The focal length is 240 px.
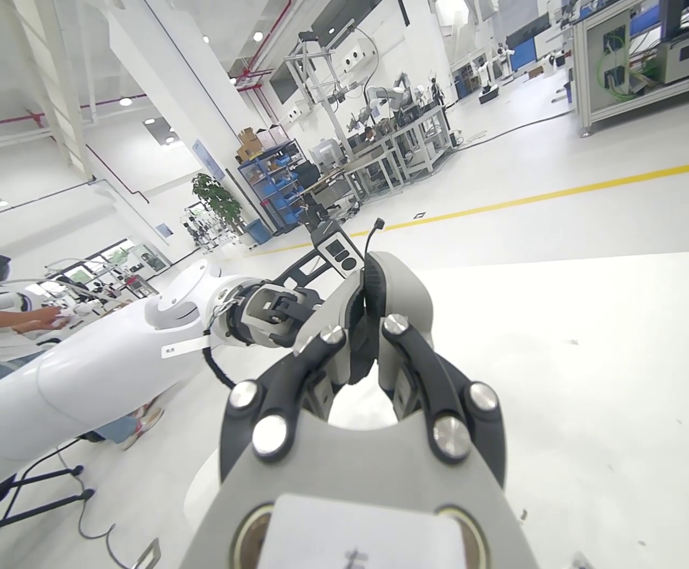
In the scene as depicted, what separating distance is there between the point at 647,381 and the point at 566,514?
16.0 cm

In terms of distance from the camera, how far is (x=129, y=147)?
17.916 feet

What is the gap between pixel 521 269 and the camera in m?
0.465

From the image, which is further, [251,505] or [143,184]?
[143,184]

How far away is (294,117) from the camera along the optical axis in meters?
5.813

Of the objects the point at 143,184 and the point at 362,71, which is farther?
the point at 143,184

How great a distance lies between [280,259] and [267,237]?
1.541m

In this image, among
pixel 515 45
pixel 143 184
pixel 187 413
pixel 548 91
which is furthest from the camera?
pixel 143 184

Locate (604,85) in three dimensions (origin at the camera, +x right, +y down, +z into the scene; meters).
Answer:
(2.059, -1.553, 2.055)

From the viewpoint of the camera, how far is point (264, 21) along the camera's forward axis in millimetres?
5141

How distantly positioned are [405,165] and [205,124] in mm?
3108

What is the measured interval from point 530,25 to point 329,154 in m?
4.816

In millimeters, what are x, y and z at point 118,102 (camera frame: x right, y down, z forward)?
(-5362, -3570, 5208)

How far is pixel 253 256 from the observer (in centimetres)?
438.5

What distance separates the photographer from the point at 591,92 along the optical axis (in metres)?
2.107

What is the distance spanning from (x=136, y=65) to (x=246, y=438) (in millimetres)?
5359

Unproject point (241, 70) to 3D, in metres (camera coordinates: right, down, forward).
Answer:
(-3.017, -4.783, 5.879)

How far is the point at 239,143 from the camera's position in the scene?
392.7 cm

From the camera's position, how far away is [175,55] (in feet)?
11.049

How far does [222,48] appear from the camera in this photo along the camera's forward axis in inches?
200.45

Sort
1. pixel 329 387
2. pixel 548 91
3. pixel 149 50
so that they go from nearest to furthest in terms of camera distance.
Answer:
pixel 329 387 → pixel 149 50 → pixel 548 91

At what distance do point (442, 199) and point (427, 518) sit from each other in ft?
9.299

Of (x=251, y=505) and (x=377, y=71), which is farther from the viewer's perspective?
(x=377, y=71)
